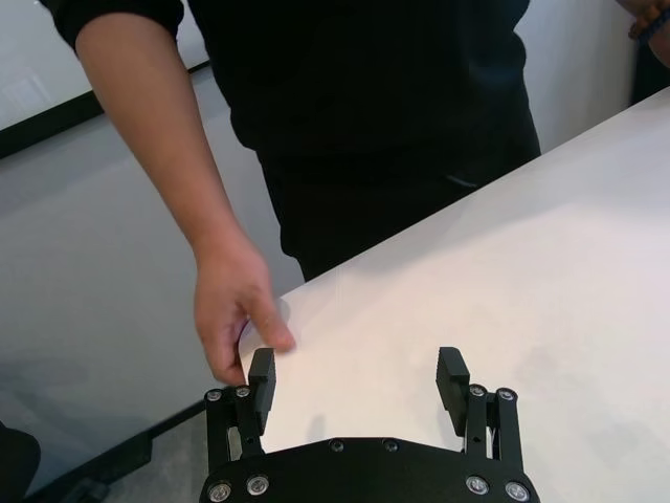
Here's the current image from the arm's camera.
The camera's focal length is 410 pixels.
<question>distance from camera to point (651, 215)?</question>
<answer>31.6 cm.</answer>
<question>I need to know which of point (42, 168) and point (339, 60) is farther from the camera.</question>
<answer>Point (42, 168).</answer>
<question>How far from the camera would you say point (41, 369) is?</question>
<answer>125.6 cm.</answer>
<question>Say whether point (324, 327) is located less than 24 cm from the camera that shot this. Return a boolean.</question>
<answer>False</answer>
